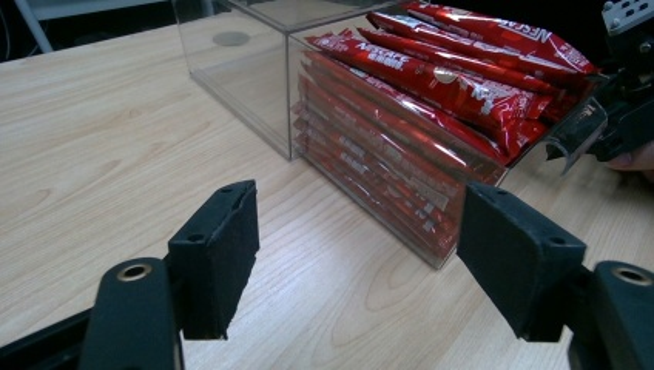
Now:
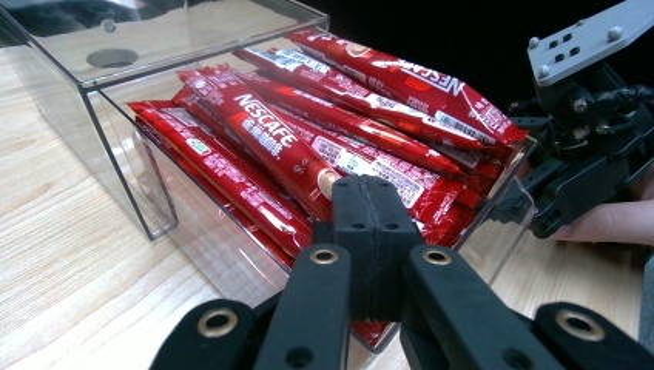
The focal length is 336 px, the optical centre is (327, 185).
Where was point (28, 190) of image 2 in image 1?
[196, 125]
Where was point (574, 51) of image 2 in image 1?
[642, 7]
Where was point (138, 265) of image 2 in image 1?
[283, 176]
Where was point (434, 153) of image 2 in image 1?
[529, 77]
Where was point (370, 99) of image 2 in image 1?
[476, 45]
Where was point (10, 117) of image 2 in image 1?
[169, 78]
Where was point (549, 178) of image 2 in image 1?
[614, 113]
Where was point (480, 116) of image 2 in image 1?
[564, 55]
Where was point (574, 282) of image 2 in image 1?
[637, 214]
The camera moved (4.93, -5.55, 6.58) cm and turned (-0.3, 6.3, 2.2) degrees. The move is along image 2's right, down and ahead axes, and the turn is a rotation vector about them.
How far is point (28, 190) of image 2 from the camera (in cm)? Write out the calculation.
Same point in image 1: (196, 125)
Lens distortion: small
Corrected for the turn = (196, 125) rotated by (0.3, -6.3, -2.2) degrees = (149, 126)
Shift in x = 149 - 28 = 121 px
Pixels from centre = 149 - 327 = -178 px
Depth = (focal length * move right - pixels from centre * move ahead) / shift = (336 * 4.93 - (-178) * 6.58) / 121 = (1656.48 - (-1171.24)) / 121 = 2827.72 / 121 = 23.4 cm
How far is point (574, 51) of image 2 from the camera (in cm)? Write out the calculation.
Same point in image 1: (642, 7)
Lens distortion: small
Corrected for the turn = (642, 7) rotated by (0.3, -6.3, -2.2) degrees = (573, 10)
Shift in y = 10 - 51 = -41 px
Pixels from centre = 10 - 185 = -175 px
Depth = (focal length * move down - pixels from centre * move ahead) / shift = (336 * (-5.55) - (-175) * 6.58) / (-41) = (-1864.8 - (-1151.5)) / (-41) = -713.3 / (-41) = 17.4 cm
